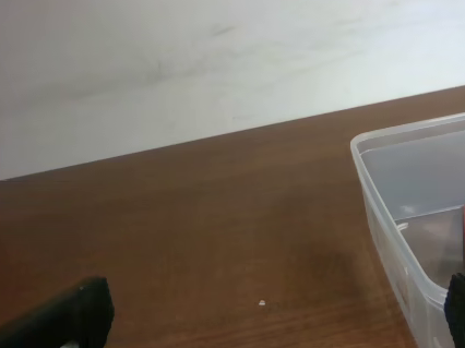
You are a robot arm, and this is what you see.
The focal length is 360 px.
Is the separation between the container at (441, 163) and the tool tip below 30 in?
yes
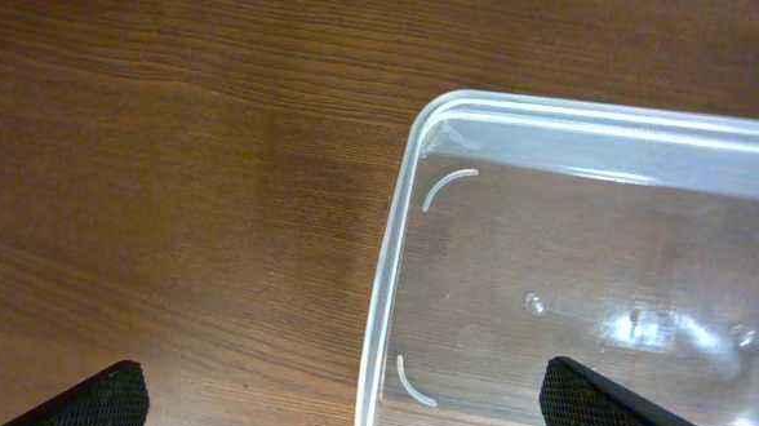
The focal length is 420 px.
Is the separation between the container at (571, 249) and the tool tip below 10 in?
yes
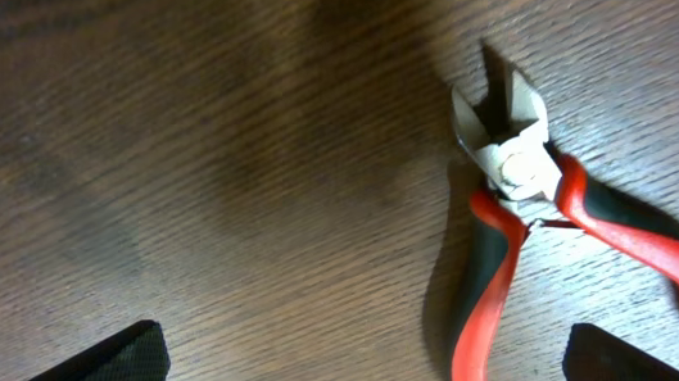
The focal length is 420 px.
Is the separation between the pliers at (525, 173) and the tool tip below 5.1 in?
yes
